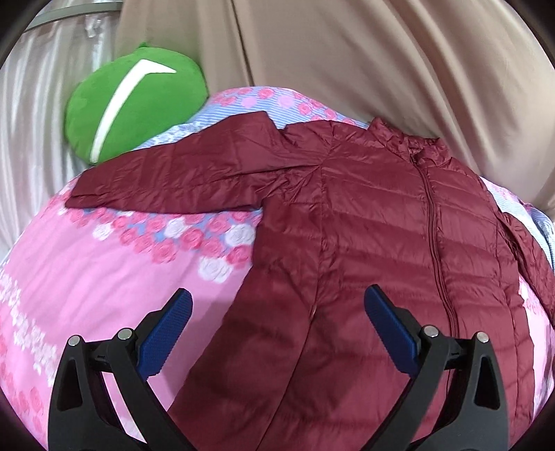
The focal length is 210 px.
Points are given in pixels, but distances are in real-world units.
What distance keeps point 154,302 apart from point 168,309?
142mm

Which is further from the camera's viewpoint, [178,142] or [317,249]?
[178,142]

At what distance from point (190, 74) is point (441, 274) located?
0.638 meters

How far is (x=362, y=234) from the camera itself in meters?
0.256

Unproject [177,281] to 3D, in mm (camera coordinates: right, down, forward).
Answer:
(-109, 62, 215)

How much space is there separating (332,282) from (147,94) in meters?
0.504

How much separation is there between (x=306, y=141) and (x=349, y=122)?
0.159 metres

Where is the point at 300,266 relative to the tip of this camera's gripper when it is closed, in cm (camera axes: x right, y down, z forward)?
(2.6, 0.8, 9.0)

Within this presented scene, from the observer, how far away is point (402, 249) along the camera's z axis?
0.800ft

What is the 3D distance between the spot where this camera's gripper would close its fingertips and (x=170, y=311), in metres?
0.067

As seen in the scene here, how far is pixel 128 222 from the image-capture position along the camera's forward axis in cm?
27.2

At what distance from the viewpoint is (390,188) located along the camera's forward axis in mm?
307

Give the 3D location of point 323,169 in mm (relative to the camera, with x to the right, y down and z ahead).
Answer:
(75, -89, 323)

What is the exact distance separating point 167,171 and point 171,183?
3.1 centimetres

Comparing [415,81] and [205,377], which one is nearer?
[205,377]

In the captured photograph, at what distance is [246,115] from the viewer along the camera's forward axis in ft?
1.086

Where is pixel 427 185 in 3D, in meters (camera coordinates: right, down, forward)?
(0.276, -0.074, 0.315)

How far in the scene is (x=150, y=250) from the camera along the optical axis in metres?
0.242

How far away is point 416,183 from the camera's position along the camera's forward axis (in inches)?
12.42

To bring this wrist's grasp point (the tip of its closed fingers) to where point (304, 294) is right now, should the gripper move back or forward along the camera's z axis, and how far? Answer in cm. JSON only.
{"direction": "forward", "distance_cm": 6.9}

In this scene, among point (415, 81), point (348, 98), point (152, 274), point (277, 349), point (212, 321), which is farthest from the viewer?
point (348, 98)

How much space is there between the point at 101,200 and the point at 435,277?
20.92 inches

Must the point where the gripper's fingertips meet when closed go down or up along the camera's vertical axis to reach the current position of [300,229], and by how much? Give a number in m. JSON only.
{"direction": "up", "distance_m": 0.030}

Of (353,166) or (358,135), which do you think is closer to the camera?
(353,166)

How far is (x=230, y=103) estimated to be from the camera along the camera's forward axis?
0.398 meters

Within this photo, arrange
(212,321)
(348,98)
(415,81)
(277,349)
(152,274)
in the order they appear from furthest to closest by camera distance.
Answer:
(348,98) > (415,81) > (152,274) > (212,321) > (277,349)

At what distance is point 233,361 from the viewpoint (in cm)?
14.1
